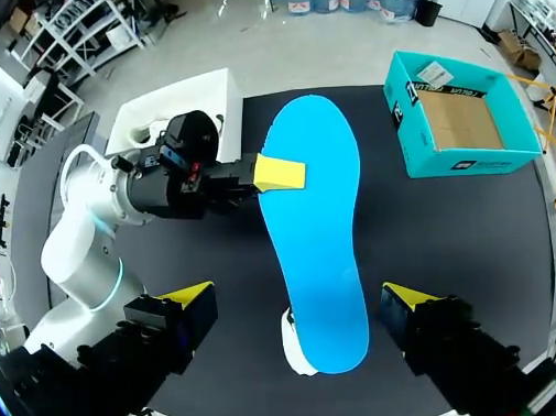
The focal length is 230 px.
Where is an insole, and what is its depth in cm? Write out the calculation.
Location: (316, 240)
Edge pixels: (269, 237), (352, 232)
Size in pixels = sqrt((352 - 269)^2 + (237 - 232)^2) = 83 px
Real size: about 6.6 cm
Depth = focal length * real size / size in pixels = 230 * 6.6 / 83 = 18.3 cm
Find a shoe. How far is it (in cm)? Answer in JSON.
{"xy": [291, 343], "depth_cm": 40.4}
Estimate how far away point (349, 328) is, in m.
0.164
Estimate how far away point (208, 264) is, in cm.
51.0
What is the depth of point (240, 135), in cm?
57.9
